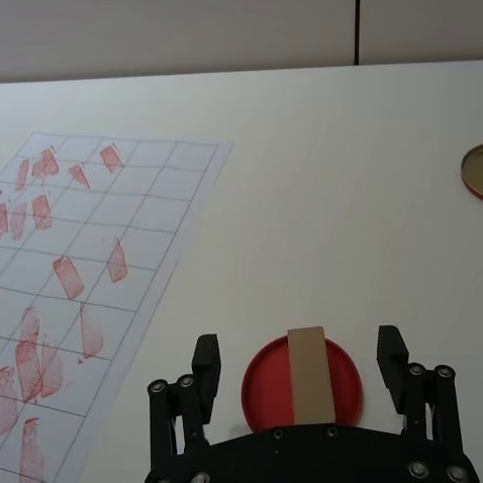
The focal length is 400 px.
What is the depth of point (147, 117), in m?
0.375
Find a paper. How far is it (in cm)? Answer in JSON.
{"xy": [148, 191], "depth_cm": 31.9}
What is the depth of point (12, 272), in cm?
28.5
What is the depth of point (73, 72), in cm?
43.2
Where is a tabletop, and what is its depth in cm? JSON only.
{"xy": [370, 200], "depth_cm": 28.9}
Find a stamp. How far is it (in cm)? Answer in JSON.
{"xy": [309, 378], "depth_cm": 18.1}
